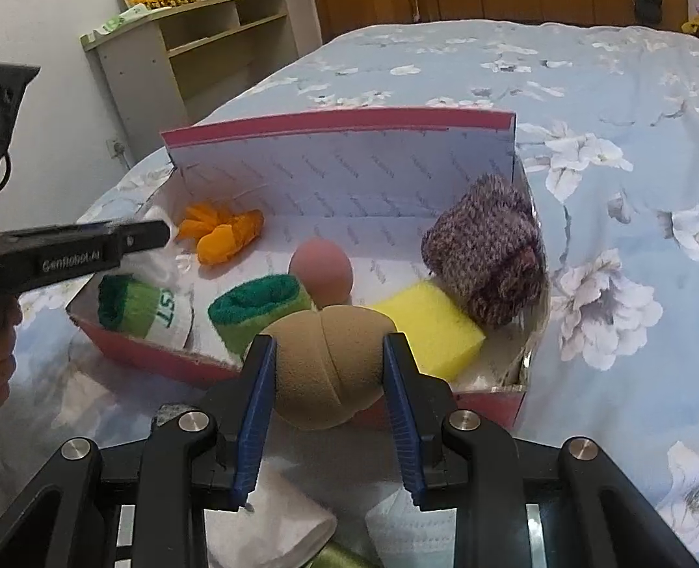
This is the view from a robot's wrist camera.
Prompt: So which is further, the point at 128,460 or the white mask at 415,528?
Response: The white mask at 415,528

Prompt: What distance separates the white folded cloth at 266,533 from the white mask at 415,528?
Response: 5.7 centimetres

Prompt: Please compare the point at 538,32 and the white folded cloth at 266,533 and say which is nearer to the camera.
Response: The white folded cloth at 266,533

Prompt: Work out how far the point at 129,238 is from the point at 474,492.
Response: 21.9 centimetres

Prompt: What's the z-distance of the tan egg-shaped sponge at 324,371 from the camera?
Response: 11.5 centimetres

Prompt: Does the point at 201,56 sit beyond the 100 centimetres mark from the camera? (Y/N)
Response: Y

